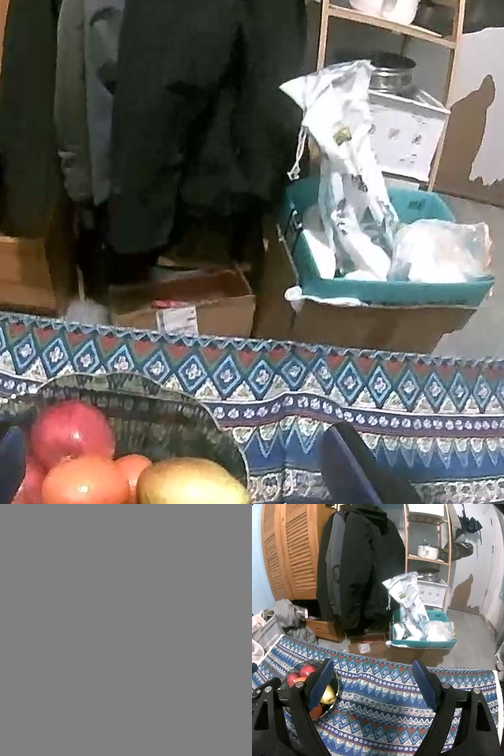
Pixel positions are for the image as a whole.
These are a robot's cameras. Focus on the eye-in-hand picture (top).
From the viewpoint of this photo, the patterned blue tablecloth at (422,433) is 41 cm away.
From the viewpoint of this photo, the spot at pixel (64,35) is 50 cm away.
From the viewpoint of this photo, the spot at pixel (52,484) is 24 cm away.
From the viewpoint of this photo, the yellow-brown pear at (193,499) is 25 cm away.
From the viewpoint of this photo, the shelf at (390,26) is 74 cm away.
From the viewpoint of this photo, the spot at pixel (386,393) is 43 cm away.
